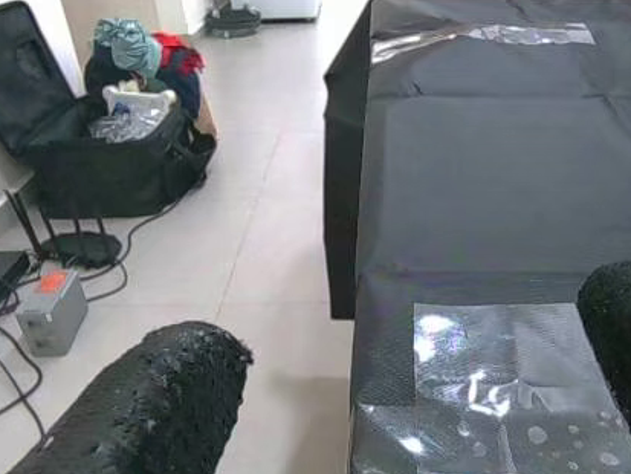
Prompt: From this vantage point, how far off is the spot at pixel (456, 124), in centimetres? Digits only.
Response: 38.2

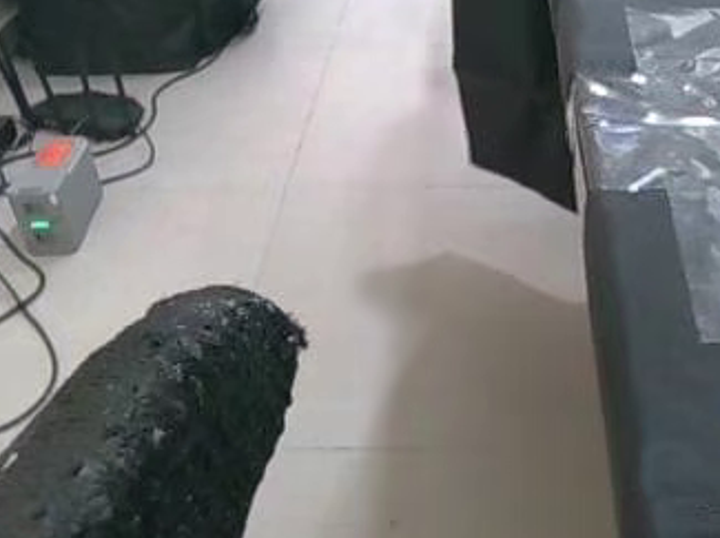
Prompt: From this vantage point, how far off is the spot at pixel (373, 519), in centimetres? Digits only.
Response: 102.7

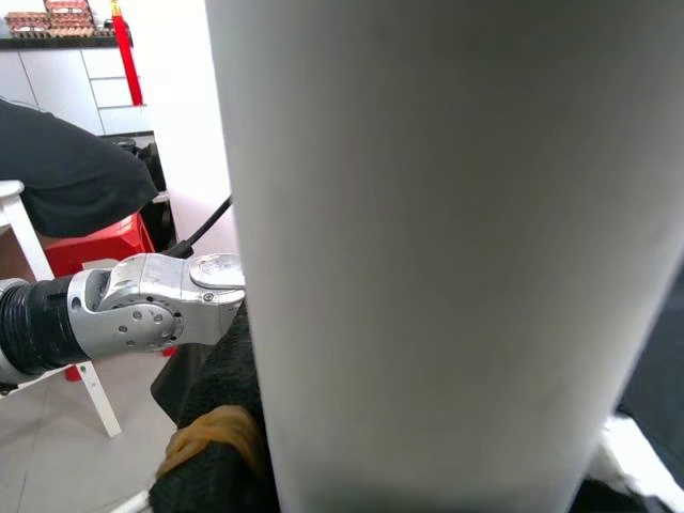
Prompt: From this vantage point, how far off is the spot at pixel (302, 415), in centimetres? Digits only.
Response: 6.5

